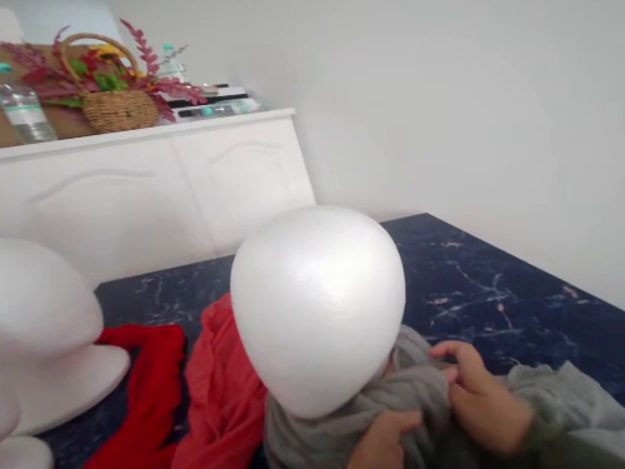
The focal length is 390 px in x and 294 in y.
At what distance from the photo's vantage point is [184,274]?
91.6 centimetres

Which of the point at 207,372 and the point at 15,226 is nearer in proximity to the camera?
the point at 207,372

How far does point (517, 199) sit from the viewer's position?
5.492 feet

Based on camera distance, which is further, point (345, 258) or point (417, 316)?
point (417, 316)

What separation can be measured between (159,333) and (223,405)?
0.820 ft

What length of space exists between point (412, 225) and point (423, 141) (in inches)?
36.28

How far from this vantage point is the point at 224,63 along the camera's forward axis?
5.116 ft

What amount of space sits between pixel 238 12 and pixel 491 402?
1910 mm

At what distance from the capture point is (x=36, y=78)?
84.5cm

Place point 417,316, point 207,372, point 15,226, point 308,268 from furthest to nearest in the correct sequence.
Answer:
1. point 15,226
2. point 417,316
3. point 207,372
4. point 308,268

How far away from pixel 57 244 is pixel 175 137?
1.364 feet

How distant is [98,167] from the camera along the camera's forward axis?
0.93 m

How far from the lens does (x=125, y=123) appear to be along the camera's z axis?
2.937 ft

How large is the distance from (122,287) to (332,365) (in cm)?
75.9

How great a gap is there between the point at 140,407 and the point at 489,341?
1.412 ft

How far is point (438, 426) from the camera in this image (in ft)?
1.11

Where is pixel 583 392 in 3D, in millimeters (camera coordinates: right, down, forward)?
(250, 189, 375)

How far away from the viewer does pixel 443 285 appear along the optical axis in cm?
66.4

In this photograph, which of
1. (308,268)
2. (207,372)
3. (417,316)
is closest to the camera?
(308,268)

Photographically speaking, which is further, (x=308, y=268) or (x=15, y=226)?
(x=15, y=226)

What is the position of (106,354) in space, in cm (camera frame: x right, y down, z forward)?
(-28.2, 21.3, 62.0)

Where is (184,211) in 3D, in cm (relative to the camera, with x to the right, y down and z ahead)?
(-33.6, -8.6, 108.0)

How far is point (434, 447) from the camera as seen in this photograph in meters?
0.34
